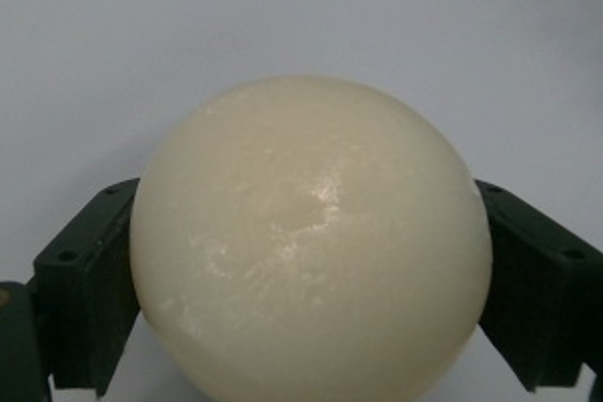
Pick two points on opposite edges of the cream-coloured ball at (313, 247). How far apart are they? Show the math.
Actual size: about 6.1 cm
Edges: (133, 247), (489, 247)
Size in pixels = 489 - 133 = 356 px
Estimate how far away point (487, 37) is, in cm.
17.5
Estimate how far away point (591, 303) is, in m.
0.067
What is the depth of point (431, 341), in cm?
6.6
